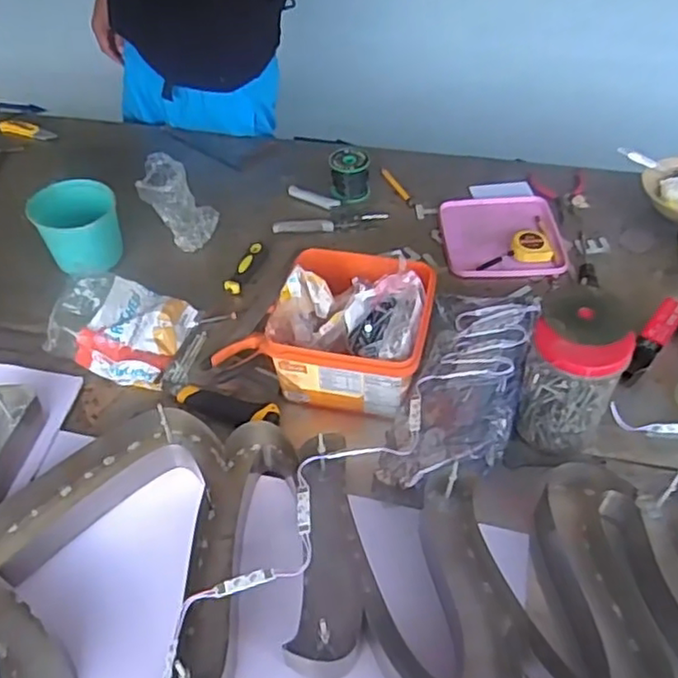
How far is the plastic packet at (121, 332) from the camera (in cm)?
90.1
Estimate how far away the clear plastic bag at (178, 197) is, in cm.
106.0
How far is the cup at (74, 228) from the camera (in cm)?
100.2
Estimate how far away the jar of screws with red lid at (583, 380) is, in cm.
76.7
